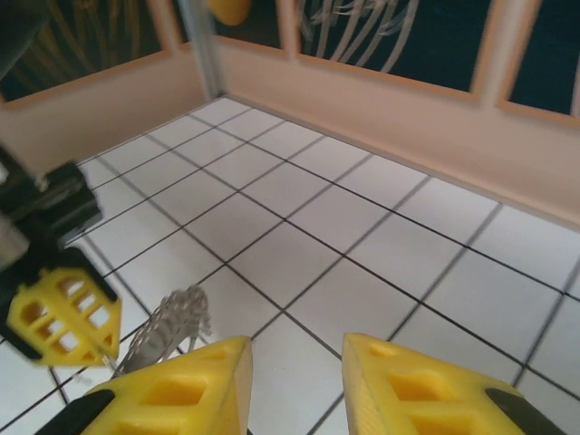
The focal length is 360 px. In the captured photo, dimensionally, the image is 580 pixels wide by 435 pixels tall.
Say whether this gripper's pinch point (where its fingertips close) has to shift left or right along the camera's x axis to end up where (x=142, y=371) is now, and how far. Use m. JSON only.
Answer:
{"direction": "left", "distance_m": 0.032}

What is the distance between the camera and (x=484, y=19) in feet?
1.312

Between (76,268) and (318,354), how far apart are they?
22.8 centimetres

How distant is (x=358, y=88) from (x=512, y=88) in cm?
22.7

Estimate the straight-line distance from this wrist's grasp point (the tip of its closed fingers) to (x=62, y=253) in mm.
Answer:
148

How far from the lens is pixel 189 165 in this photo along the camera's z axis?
60.3cm

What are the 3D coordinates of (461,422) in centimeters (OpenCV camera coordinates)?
(2.8, 3.3, 5.8)

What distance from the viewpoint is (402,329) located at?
34.5 cm

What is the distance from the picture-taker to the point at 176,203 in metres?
0.530

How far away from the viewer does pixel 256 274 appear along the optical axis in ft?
1.360

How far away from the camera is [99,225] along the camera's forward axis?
510mm

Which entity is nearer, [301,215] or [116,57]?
[301,215]

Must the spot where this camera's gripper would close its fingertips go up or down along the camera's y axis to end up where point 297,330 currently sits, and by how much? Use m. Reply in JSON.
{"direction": "down", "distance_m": 0.074}

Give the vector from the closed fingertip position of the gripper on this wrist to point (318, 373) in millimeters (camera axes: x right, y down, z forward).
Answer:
(24, 103, 228)

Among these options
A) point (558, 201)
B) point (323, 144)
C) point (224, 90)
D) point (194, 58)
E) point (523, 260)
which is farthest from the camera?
point (224, 90)

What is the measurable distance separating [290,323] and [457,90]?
1.195 feet

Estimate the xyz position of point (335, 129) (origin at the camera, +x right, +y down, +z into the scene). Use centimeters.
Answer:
(8.4, -16.9, 65.6)

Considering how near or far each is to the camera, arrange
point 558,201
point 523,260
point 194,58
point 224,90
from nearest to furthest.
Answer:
point 523,260
point 558,201
point 194,58
point 224,90

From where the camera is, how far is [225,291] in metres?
0.401

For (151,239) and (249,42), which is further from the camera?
(249,42)

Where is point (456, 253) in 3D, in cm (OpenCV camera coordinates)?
(19.0, 3.7, 40.7)

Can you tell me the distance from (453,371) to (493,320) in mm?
326

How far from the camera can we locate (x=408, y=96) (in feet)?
1.703

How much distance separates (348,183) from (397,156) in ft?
0.407

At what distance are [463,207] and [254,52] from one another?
1.655ft

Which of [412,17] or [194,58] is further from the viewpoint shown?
[194,58]

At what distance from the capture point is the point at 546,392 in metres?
0.291
